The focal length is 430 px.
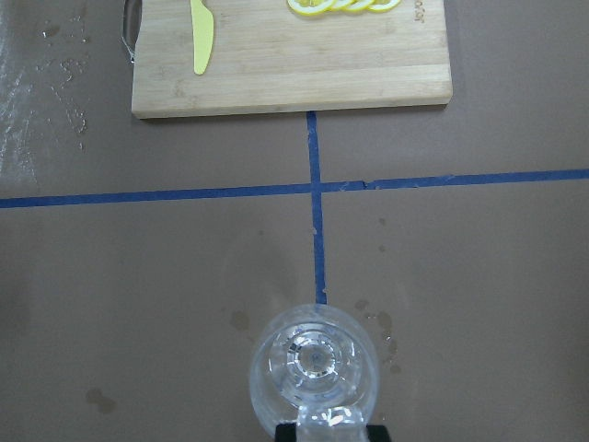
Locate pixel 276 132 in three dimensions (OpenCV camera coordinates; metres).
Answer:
(-0.020, -0.092, 0.446)

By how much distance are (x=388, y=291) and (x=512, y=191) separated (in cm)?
15.8

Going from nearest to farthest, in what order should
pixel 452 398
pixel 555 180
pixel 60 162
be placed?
pixel 452 398, pixel 555 180, pixel 60 162

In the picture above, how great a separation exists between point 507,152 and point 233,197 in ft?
0.918

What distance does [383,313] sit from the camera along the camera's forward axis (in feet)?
1.323

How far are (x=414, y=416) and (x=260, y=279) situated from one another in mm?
188

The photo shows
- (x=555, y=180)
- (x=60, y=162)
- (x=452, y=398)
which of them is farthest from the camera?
(x=60, y=162)

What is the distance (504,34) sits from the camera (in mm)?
452

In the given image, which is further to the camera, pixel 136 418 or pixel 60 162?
pixel 60 162

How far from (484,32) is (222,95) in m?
0.287

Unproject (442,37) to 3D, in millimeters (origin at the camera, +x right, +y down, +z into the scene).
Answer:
(151, -188, 438)

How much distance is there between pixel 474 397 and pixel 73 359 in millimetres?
379

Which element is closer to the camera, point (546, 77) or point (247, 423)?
point (247, 423)

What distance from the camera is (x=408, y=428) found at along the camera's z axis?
382mm

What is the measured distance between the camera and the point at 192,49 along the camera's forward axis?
452 millimetres

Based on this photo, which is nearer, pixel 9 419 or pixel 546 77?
pixel 9 419

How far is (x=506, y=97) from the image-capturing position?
438 mm

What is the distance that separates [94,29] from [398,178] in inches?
14.96

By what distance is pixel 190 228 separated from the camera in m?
0.431

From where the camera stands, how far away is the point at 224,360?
40.3 cm

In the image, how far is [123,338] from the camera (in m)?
0.413

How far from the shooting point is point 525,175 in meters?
0.421

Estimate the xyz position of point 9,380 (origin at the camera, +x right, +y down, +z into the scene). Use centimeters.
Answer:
(-27.9, 15.7, 41.2)
